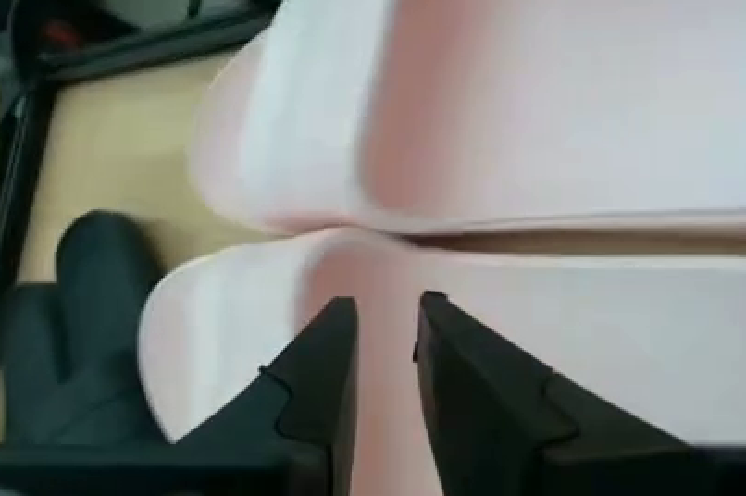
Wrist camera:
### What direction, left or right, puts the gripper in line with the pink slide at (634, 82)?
right

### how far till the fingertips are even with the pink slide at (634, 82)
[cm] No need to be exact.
6

